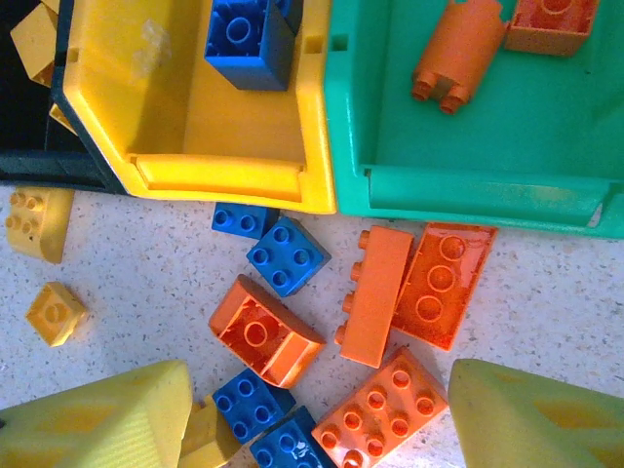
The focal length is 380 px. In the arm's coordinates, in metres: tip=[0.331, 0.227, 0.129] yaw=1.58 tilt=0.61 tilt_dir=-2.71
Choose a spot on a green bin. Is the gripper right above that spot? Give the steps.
Green bin: pixel (468, 185)
Going straight down, the gripper lands at: (370, 329)
Gap right in the picture: about 0.044 m
Gap up in the picture: about 0.061 m
Picture right, in the arm's axes = (cos(yaw), sin(yaw)) = (cos(1.58), sin(1.58)) = (-0.009, 1.000)
Picture up, in the arm's axes = (-sin(yaw), cos(yaw)) = (-1.000, -0.009)
Move = gap right * picture right + gap up * picture up = 0.044 * (-0.009, 1.000) + 0.061 * (-1.000, -0.009) = (-0.061, 0.043) m
New position = tip + move = (0.331, 0.227) + (-0.061, 0.043) = (0.270, 0.270) m
Length of the move = sqrt((-0.061)^2 + 0.043^2) = 0.075 m
Lined up (within 0.02 m)? 0.075 >= 0.02, so no
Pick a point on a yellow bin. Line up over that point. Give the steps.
Yellow bin: pixel (234, 175)
Going straight down, the gripper lands at: (370, 329)
Gap right in the picture: about -0.063 m
Gap up in the picture: about 0.074 m
Picture right, in the arm's axes = (cos(yaw), sin(yaw)) = (cos(1.58), sin(1.58)) = (-0.009, 1.000)
Picture up, in the arm's axes = (-sin(yaw), cos(yaw)) = (-1.000, -0.009)
Move = gap right * picture right + gap up * picture up = -0.063 * (-0.009, 1.000) + 0.074 * (-1.000, -0.009) = (-0.073, -0.064) m
New position = tip + move = (0.331, 0.227) + (-0.073, -0.064) = (0.258, 0.163) m
Length of the move = sqrt((-0.073)^2 + (-0.064)^2) = 0.097 m
Lined up already (within 0.02 m)? 0.097 >= 0.02, so no
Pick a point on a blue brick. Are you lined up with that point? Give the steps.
Blue brick: pixel (249, 39)
Going straight down, the gripper lands at: (370, 329)
Gap right in the picture: about -0.054 m
Gap up in the picture: about 0.140 m
Picture right, in the arm's axes = (cos(yaw), sin(yaw)) = (cos(1.58), sin(1.58)) = (-0.009, 1.000)
Picture up, in the arm's axes = (-sin(yaw), cos(yaw)) = (-1.000, -0.009)
Move = gap right * picture right + gap up * picture up = -0.054 * (-0.009, 1.000) + 0.140 * (-1.000, -0.009) = (-0.140, -0.055) m
New position = tip + move = (0.331, 0.227) + (-0.140, -0.055) = (0.191, 0.172) m
Length of the move = sqrt((-0.140)^2 + (-0.055)^2) = 0.150 m
Lined up (within 0.02 m)? 0.150 >= 0.02, so no
